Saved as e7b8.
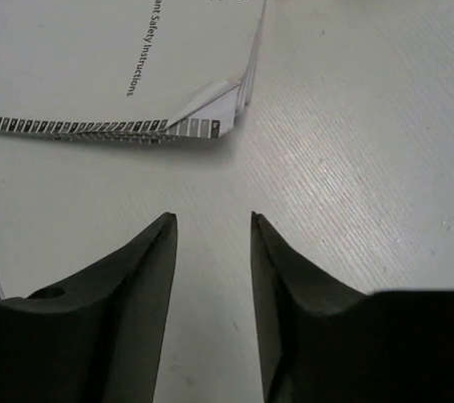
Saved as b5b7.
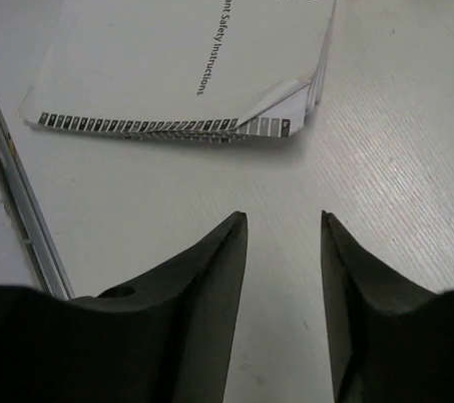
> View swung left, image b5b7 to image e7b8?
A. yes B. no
B.
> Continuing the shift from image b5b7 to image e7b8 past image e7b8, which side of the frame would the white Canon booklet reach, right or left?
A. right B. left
B.
